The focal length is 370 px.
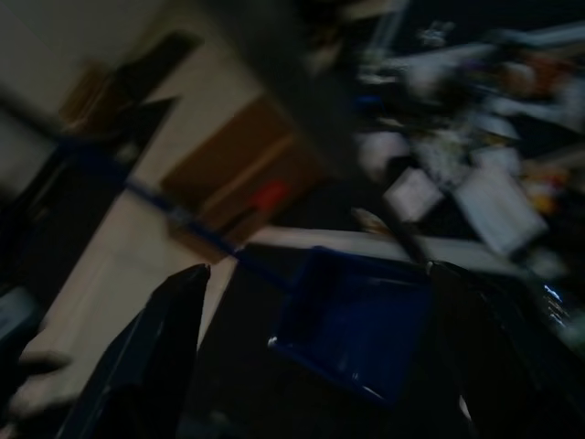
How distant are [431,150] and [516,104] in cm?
22.5

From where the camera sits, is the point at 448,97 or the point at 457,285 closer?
the point at 457,285

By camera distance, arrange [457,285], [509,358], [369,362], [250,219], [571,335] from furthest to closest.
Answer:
[250,219], [369,362], [571,335], [457,285], [509,358]

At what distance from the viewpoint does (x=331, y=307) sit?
90.9 centimetres

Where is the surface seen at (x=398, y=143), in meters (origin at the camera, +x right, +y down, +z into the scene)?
(0.279, -0.190, 0.968)

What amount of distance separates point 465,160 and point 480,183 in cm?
8.3

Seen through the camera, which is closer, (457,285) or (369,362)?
(457,285)

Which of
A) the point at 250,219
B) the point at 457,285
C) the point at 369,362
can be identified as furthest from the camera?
the point at 250,219

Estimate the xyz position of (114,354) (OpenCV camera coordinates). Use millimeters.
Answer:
(-33, 26, 71)

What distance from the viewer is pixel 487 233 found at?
786 mm

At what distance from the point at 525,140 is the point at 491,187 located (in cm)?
15.8

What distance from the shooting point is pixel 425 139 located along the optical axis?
959mm

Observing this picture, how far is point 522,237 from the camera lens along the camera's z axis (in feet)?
2.45

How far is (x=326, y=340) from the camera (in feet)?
2.85

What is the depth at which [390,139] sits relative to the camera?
97.4 cm

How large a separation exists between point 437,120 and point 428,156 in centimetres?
11.3

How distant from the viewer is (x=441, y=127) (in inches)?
37.51

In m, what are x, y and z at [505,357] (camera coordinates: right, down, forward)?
(0.043, 0.028, 0.075)

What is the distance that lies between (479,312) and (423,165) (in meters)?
0.91

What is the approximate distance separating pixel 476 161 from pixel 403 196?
0.18 m

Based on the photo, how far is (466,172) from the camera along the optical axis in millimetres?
880

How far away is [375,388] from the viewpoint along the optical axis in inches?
30.10
